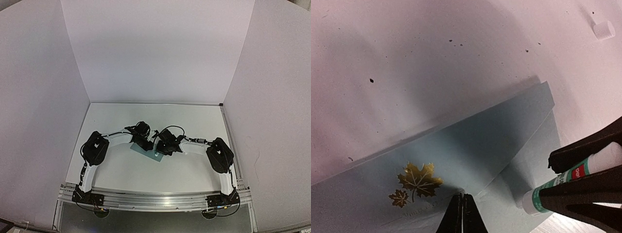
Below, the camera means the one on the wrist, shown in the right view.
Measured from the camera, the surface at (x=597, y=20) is 143 millimeters away.
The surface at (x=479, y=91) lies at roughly 98 millimeters from the camera.
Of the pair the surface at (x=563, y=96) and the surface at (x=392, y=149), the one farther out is the surface at (x=563, y=96).
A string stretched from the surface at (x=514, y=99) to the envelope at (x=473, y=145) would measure 38 millimeters.
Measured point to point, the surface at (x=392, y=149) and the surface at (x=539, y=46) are 117 millimeters apart.
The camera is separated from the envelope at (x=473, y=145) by 97 millimeters.
